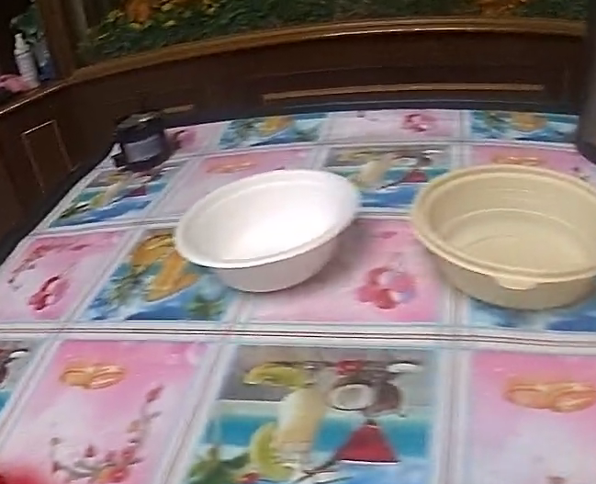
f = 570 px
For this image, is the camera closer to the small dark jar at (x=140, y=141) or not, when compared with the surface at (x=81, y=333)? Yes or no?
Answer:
No
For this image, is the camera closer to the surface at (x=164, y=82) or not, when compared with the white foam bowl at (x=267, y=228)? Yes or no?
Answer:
No
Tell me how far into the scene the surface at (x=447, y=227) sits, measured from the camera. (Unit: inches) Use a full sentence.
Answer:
From the lens, the surface at (x=447, y=227) is about 16.0 in away.
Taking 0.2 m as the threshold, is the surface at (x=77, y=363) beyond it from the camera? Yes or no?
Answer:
Yes
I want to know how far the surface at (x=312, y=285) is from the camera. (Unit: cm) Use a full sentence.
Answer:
Seen from the camera, the surface at (x=312, y=285) lies at a depth of 39.8 cm.
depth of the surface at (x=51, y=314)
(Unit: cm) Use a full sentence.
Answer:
The surface at (x=51, y=314) sits 43.6 cm from the camera.
